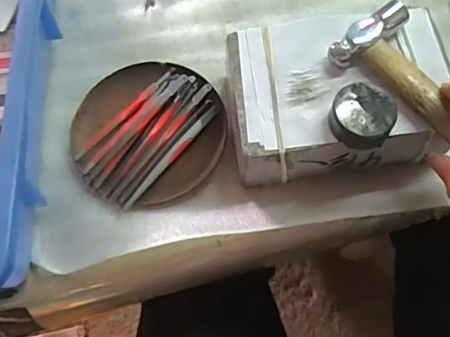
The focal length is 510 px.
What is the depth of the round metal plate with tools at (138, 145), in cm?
38.4
